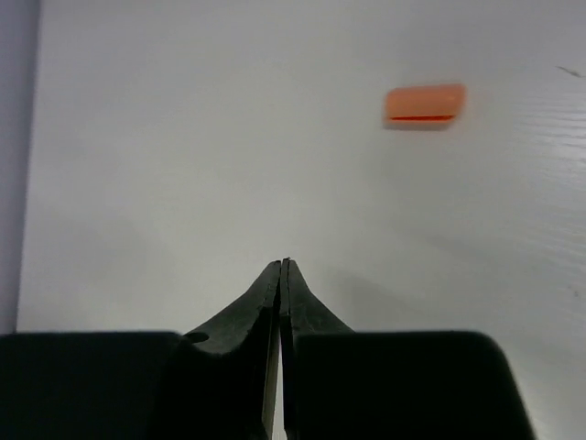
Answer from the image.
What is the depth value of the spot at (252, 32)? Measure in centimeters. It's roughly 30.3 cm from the lens.
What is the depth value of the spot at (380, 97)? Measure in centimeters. It's roughly 23.7 cm from the lens.
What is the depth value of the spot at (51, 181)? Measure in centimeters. It's roughly 54.2 cm from the lens.
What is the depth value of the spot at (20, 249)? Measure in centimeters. It's roughly 59.9 cm from the lens.
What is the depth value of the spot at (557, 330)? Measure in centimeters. It's roughly 18.2 cm from the lens.
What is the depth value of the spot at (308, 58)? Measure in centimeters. It's roughly 27.0 cm from the lens.
